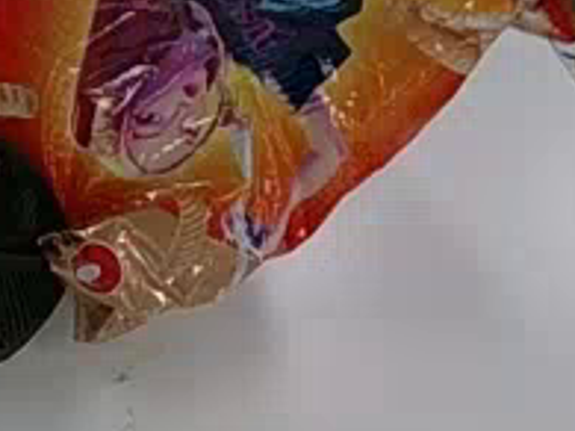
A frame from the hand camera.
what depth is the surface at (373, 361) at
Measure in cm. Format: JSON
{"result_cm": 25.8}
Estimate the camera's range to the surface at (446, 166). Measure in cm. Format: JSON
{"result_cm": 35.1}
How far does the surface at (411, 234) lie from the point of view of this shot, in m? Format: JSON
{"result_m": 0.310}
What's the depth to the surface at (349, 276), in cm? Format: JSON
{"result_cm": 28.1}
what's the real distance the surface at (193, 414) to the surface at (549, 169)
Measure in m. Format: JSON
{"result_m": 0.280}
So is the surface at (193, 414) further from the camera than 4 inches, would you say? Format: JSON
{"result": true}
